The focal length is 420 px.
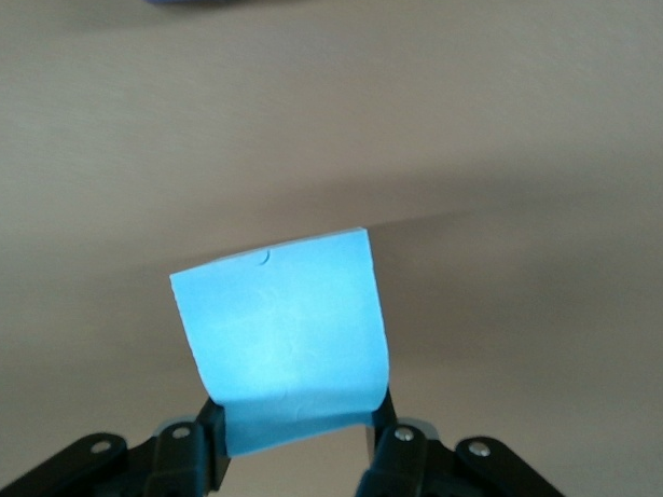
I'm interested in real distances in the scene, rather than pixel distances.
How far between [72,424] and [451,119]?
0.258m

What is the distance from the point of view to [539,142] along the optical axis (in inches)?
7.94

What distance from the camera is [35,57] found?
0.187m

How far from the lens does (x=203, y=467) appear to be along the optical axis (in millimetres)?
105

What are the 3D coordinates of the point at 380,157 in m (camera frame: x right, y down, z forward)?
(0.023, -0.044, 0.201)

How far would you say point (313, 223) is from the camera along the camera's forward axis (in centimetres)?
20.8

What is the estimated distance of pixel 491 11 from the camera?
0.615ft

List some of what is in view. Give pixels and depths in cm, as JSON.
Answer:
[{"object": "blue block", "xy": [279, 329], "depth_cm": 12.8}]

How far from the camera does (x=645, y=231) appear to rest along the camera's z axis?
0.214m

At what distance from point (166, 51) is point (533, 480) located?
20.9cm

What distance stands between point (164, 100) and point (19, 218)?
3.66 inches

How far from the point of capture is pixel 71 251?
20.8cm

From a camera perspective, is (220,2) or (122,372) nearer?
(220,2)

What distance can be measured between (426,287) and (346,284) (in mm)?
102

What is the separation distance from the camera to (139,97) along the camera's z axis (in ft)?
0.629

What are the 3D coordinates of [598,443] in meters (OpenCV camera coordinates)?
(0.158, 0.115, 0.244)

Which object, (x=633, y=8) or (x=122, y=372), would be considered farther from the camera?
(x=122, y=372)
